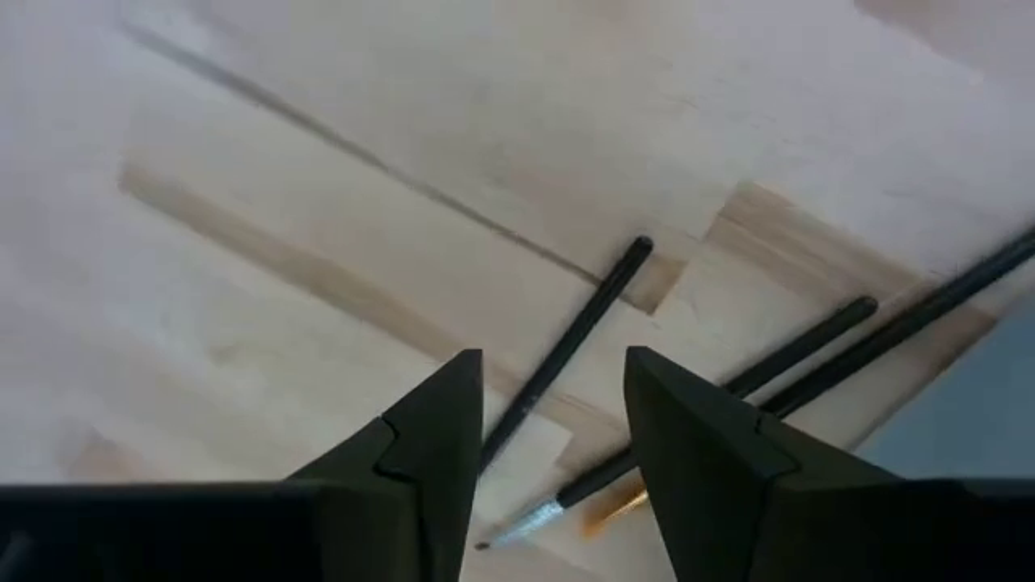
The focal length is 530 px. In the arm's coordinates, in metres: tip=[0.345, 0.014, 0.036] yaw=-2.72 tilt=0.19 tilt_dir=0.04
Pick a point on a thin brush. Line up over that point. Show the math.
Thin brush: at (558, 359)
Where the gripper would land: (581, 316)
Error right in the picture ≈ -0.006 m
Error up in the picture ≈ -0.014 m
Picture right, in the arm's axes = (cos(yaw), sin(yaw)) = (cos(-2.72), sin(-2.72)) = (-0.912, -0.409)
Picture up, in the arm's axes = (-sin(yaw), cos(yaw)) = (0.409, -0.912)
Move = error right · picture right + error up · picture up = -0.006 · (-0.912, -0.409) + (-0.014) · (0.409, -0.912) = (0.000, 0.015) m
Target = tip + move = (0.345, 0.014) + (0.000, 0.015) = (0.345, 0.029) m
Distance to move = √(0.000² + 0.015²) = 0.015 m
Already lined up (within 0.02 m)? 0.015 < 0.02, so yes
